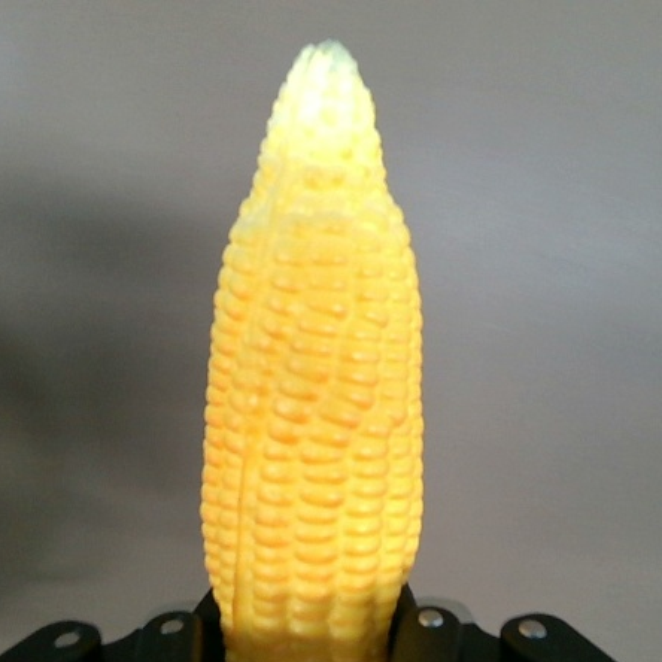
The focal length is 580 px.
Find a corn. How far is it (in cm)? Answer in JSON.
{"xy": [310, 510], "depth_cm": 10.9}
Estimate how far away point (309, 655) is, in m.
0.12
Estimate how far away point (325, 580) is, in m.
0.11
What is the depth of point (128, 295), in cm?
34.0
